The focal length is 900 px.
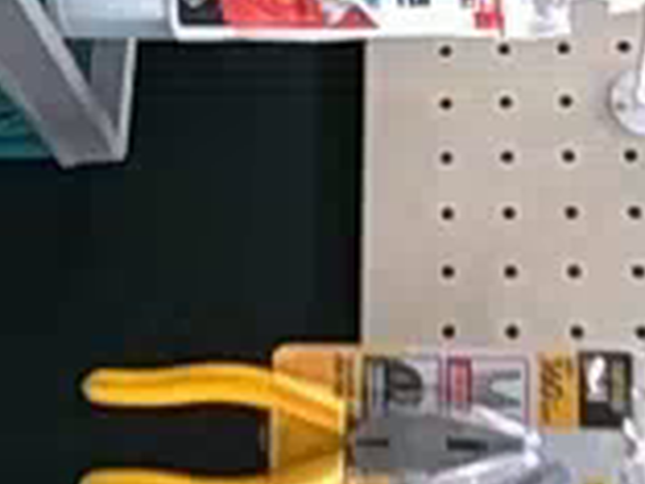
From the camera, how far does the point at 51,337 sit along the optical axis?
1.532ft

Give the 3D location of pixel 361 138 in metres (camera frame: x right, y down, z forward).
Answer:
(0.020, -0.053, 0.481)

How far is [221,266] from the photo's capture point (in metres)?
0.470

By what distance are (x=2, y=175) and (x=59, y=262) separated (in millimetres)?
65

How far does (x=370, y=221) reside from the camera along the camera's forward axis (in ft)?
1.427

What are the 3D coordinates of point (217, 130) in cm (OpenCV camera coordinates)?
(-5.8, -6.0, 49.5)

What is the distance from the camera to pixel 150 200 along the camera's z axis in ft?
1.597

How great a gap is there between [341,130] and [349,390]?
20.6 cm

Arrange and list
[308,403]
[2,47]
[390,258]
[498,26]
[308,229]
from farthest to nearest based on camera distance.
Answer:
1. [308,229]
2. [390,258]
3. [498,26]
4. [2,47]
5. [308,403]

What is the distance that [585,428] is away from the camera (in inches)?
12.07

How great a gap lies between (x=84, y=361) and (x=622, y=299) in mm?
266

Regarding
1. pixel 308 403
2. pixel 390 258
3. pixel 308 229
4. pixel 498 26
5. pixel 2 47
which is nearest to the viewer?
pixel 308 403

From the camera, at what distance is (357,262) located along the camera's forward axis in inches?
18.04

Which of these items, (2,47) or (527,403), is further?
(2,47)

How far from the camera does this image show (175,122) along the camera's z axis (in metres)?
0.499

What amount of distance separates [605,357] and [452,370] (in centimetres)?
5.2

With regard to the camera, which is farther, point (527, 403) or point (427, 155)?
point (427, 155)

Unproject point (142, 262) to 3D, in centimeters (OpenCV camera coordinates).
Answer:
(-9.6, 1.2, 47.6)

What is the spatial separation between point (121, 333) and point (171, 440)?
0.063 metres

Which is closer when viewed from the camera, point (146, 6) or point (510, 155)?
point (146, 6)

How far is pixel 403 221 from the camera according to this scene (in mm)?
433

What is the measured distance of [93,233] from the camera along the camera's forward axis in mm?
484

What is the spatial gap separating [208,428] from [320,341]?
0.071 metres
